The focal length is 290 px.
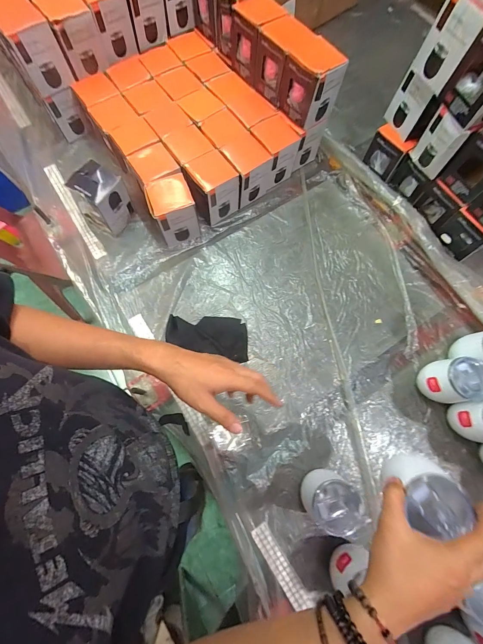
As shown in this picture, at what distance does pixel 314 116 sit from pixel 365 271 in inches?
15.05

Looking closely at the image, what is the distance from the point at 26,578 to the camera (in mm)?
179

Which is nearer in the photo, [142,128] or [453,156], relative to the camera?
[453,156]

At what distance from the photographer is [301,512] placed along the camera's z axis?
0.565 metres

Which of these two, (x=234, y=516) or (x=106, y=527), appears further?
(x=234, y=516)

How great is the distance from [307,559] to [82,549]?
18.69 inches

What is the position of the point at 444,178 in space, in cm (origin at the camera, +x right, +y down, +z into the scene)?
(45.7, -32.4, 65.4)

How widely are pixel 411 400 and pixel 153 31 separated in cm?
109.2

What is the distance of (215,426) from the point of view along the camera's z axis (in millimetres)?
581

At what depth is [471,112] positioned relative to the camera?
1.721 feet

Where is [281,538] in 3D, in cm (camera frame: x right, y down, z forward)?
(7.5, 41.0, 55.0)

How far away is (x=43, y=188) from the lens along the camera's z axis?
0.805 metres

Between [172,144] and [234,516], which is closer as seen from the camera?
[234,516]

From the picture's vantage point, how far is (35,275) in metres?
1.124

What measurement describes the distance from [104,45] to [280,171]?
1.711 feet

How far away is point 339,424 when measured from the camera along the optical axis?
24.28 inches

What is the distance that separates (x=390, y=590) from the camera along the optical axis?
0.916 feet

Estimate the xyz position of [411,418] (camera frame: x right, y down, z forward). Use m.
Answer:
(0.366, 0.207, 0.627)

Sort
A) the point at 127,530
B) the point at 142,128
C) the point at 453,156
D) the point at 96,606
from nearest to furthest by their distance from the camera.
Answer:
the point at 96,606 → the point at 127,530 → the point at 453,156 → the point at 142,128

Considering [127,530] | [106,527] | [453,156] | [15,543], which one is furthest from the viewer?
[453,156]

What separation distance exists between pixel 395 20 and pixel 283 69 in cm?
81.7

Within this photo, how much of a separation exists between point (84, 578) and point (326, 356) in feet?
1.816

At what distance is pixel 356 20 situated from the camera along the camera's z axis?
1.035 meters
